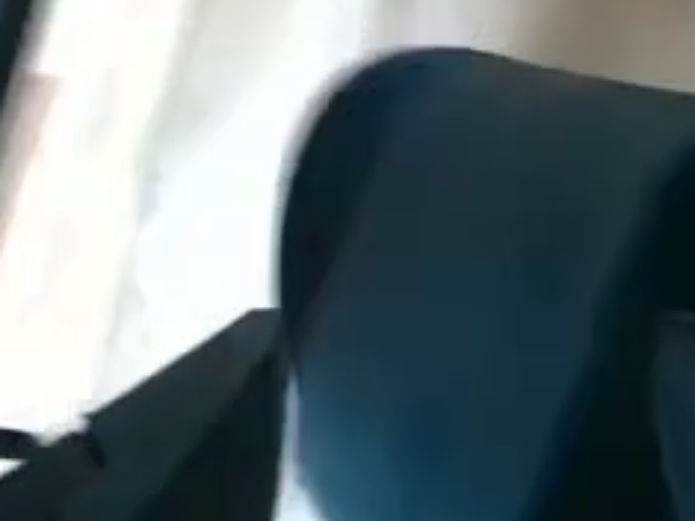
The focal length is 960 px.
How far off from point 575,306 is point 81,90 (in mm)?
294

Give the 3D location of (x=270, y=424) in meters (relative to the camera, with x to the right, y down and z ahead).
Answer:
(-0.006, 0.013, 0.080)

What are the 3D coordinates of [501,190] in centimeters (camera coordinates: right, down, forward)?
(2.1, -1.0, 13.2)

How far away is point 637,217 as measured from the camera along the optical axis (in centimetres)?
11.0

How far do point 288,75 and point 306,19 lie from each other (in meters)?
0.02

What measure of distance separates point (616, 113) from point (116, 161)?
23.9 cm

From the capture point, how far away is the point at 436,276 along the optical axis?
0.14 meters

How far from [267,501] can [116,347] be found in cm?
23.3

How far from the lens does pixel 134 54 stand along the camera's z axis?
34.2 centimetres

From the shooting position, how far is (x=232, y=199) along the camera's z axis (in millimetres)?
277

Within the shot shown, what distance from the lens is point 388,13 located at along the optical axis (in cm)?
24.4

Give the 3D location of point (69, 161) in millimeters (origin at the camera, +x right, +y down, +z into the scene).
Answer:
(-104, -38, 360)

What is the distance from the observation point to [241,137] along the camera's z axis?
11.06 inches

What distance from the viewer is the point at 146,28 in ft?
1.12

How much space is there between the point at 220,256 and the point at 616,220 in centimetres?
17.6

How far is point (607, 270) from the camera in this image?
0.11 meters

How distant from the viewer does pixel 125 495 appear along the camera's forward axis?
6.6 centimetres
